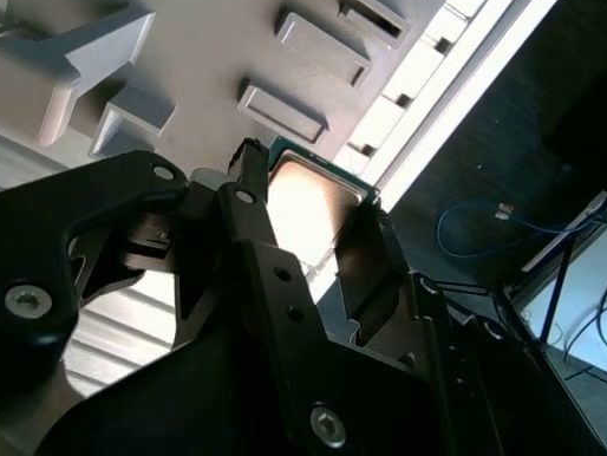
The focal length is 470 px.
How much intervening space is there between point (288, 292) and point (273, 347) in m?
0.01

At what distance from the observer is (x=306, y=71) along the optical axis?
0.29 metres

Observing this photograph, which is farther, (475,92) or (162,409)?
(475,92)

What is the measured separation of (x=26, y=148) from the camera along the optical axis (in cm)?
31.2

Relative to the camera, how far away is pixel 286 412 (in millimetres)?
63

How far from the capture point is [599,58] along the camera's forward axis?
115.3 centimetres

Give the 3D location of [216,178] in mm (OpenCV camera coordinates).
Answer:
(-23, -13, 124)

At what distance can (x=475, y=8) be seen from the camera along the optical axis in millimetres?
281

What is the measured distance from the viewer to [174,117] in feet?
0.98

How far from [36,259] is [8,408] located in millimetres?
22

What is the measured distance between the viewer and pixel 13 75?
0.484 ft

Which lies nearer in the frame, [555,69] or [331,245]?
[331,245]

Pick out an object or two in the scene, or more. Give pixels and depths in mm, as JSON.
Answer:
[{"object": "floor", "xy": [515, 123], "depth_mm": 1231}, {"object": "small square chip", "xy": [308, 199], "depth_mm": 148}, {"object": "grey holder plate", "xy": [197, 17], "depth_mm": 269}, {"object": "ribbed metal counter", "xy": [432, 58], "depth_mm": 295}]

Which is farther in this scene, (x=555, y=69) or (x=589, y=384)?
(x=589, y=384)

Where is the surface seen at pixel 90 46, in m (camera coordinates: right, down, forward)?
(-0.087, -0.074, 0.186)

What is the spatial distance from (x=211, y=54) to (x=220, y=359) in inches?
9.71

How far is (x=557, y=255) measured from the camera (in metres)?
1.24

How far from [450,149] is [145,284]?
105.6 cm
